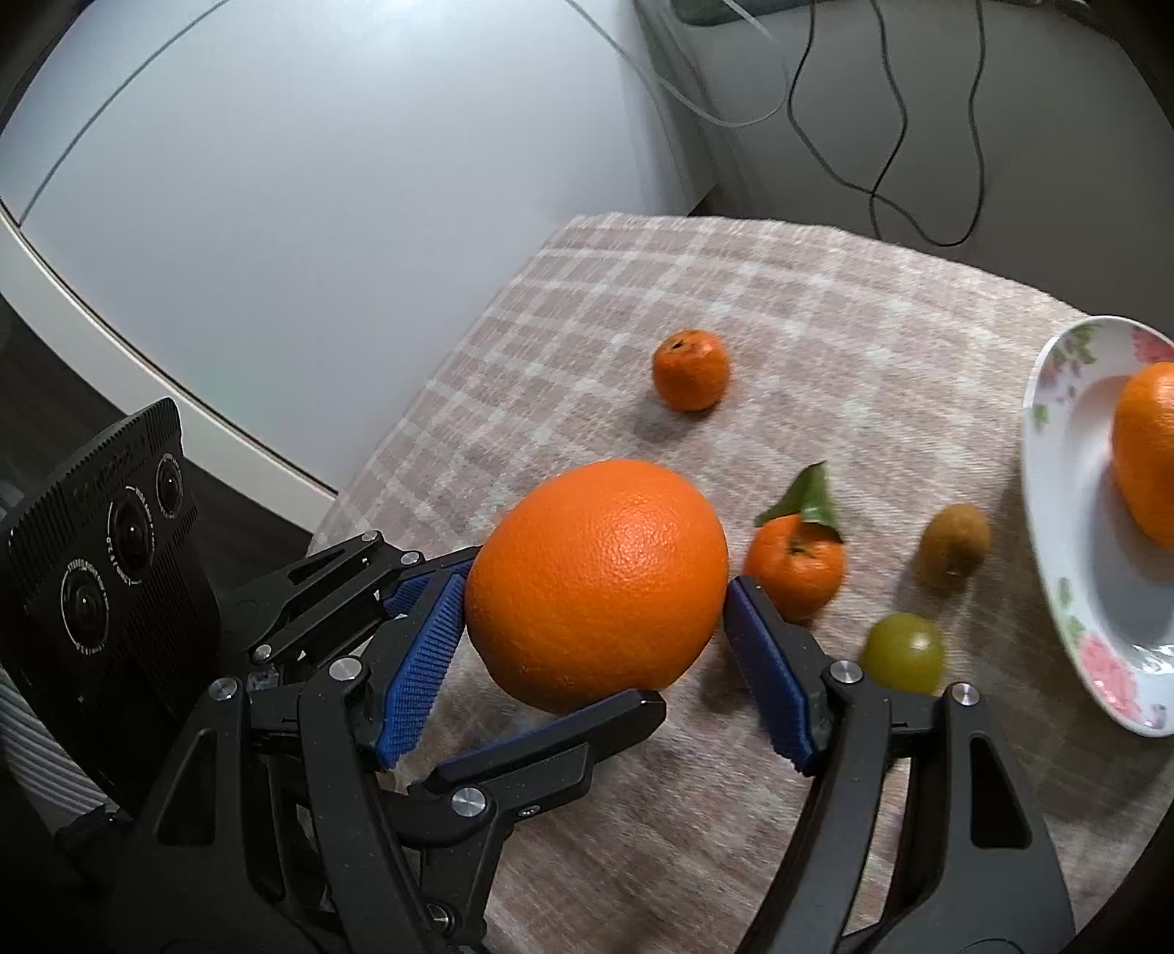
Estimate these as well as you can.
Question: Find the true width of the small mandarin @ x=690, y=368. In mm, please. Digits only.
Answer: 37

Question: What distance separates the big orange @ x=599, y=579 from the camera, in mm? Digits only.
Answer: 95

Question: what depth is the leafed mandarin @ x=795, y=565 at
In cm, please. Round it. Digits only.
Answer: 13

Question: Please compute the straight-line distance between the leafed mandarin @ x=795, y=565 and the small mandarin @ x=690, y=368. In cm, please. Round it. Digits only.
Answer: 10

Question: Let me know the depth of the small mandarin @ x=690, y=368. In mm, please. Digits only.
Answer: 199

